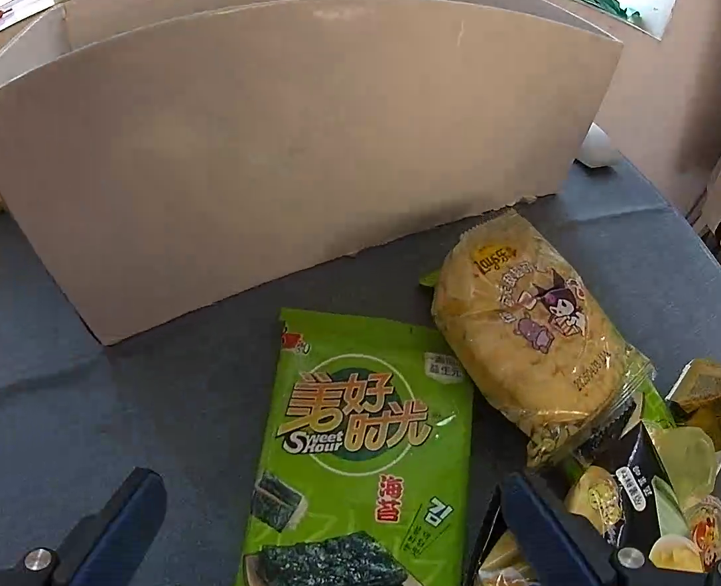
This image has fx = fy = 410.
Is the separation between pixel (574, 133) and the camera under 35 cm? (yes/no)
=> yes
